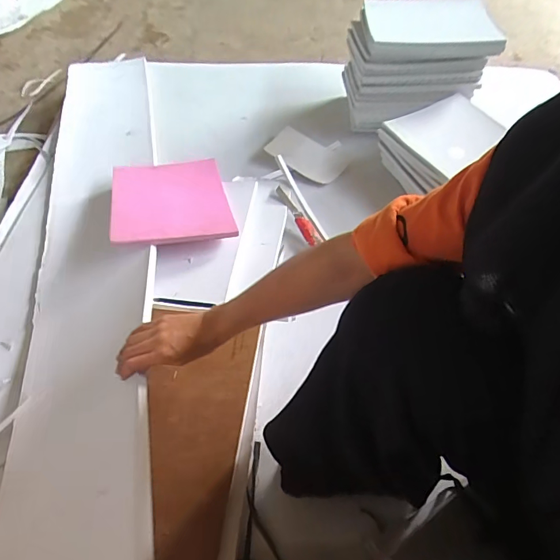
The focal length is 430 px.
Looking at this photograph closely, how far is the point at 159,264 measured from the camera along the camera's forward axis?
2.465 ft

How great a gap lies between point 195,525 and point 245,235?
1.547 ft

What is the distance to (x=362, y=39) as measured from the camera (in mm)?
1049

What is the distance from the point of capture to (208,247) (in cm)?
76.4

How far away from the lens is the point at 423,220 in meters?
0.332

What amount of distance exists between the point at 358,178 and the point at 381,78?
0.235 meters

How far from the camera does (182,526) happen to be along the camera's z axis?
1.756 feet

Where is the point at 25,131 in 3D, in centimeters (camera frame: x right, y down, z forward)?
(-70.5, -41.0, 117.7)

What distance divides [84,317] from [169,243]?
0.183 m

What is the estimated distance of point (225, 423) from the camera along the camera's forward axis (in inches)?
23.31

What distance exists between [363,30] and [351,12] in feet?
3.682

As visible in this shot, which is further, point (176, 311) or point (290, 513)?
point (176, 311)

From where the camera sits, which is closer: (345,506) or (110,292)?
(345,506)

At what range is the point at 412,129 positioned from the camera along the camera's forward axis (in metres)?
0.939

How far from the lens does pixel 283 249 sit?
85.8 cm

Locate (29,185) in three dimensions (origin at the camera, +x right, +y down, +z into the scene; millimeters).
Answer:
(-546, -207, 928)

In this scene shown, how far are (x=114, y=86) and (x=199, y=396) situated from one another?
3.082 ft

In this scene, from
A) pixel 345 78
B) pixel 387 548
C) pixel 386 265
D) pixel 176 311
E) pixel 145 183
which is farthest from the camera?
pixel 345 78

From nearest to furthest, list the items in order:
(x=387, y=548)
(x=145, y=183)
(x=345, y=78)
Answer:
1. (x=387, y=548)
2. (x=145, y=183)
3. (x=345, y=78)

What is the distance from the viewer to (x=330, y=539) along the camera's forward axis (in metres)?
0.572

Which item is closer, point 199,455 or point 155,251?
point 199,455

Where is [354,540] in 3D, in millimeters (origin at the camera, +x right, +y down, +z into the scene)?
(99, 350, 572)

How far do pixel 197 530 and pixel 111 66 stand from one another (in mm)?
1204
